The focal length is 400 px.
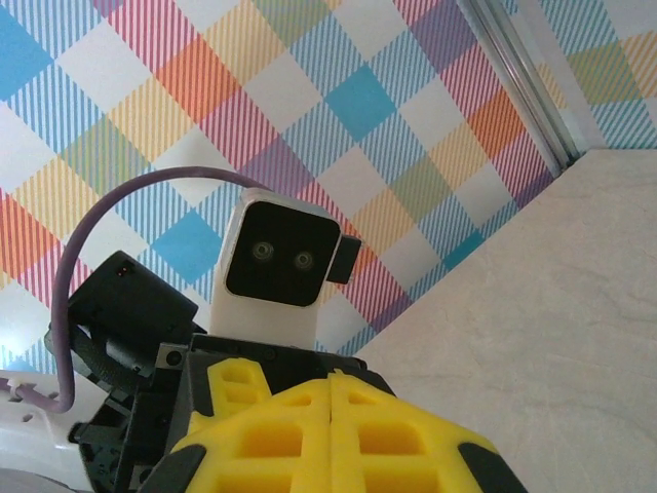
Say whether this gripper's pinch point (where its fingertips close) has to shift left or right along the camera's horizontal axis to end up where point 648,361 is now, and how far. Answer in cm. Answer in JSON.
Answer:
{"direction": "right", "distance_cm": 28.8}

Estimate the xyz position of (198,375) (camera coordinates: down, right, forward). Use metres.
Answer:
(0.039, -0.038, 0.124)

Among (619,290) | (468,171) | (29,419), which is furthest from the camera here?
(468,171)

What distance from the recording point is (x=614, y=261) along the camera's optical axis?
46.2 cm

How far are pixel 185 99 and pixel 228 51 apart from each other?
92 mm

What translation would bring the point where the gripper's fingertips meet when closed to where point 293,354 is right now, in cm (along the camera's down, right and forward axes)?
(1.0, -1.4, 7.7)

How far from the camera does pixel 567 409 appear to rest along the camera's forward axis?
1.213ft

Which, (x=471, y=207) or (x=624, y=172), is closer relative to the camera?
(x=624, y=172)

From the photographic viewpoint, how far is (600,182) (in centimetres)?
58.7

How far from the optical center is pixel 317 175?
2.119 ft

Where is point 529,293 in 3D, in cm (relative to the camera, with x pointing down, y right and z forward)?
(5.8, 26.2, 51.1)

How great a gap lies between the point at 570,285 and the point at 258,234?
0.452 metres

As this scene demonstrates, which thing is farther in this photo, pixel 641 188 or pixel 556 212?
pixel 556 212

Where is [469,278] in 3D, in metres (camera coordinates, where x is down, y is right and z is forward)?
(0.047, 0.223, 0.614)

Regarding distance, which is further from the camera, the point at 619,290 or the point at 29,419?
the point at 619,290

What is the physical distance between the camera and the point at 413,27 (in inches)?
24.76

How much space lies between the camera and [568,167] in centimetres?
71.6

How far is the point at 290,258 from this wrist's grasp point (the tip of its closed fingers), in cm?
8.3

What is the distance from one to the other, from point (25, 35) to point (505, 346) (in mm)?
724

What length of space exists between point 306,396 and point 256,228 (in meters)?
0.091

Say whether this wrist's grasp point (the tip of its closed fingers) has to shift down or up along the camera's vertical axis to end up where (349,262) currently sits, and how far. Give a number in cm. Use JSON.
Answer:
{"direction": "up", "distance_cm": 2.9}

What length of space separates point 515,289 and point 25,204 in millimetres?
689

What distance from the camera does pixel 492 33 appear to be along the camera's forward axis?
0.641 metres

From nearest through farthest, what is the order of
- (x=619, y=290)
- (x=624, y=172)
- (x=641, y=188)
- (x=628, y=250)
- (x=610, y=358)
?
(x=610, y=358) < (x=619, y=290) < (x=628, y=250) < (x=641, y=188) < (x=624, y=172)

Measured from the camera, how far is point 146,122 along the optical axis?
57.6cm

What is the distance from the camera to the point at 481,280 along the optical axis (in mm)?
590

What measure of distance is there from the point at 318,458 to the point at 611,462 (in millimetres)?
371
